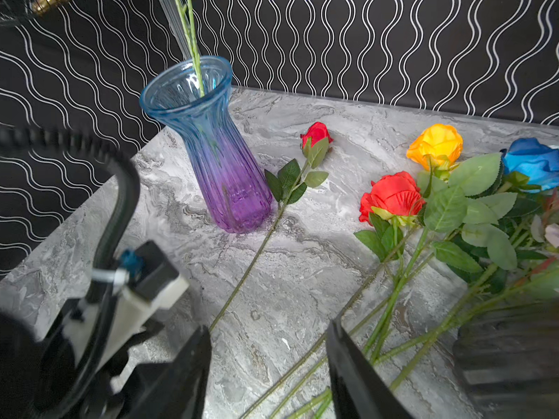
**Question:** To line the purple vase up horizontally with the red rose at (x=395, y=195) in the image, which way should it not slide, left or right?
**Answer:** Left.

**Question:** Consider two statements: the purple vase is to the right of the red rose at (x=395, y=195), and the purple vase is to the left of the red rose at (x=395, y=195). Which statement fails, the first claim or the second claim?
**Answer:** The first claim.

